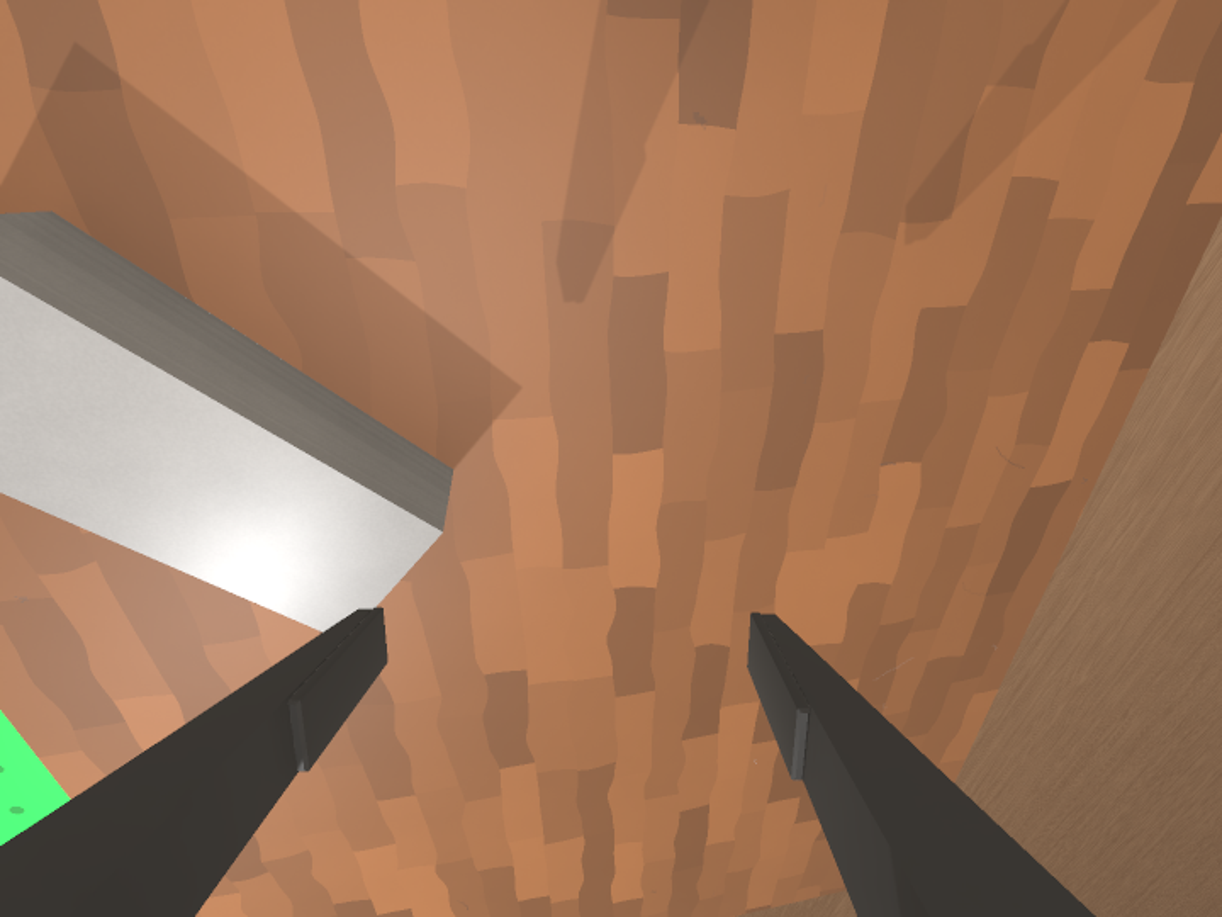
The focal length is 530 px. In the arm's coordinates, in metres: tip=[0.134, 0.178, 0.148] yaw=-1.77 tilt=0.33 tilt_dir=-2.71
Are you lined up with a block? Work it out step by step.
Block: pixel (196, 437)
Where the gripper would land: (541, 462)
Error right in the picture ≈ -0.076 m
Error up in the picture ≈ 0.032 m
Picture right, in the arm's axes = (cos(yaw), sin(yaw)) = (cos(-1.77), sin(-1.77)) = (-0.198, -0.980)
Picture up, in the arm's axes = (-sin(yaw), cos(yaw)) = (0.980, -0.198)
Move = error right * picture right + error up * picture up = -0.076 * (-0.198, -0.980) + 0.032 * (0.980, -0.198) = (0.046, 0.068) m
Goal = tip + move = (0.134, 0.178) + (0.046, 0.068) = (0.180, 0.246) m
Distance to move = sqrt(0.046^2 + 0.068^2) = 0.082 m
Lined up (within 0.02 m)? 0.082 >= 0.02, so no
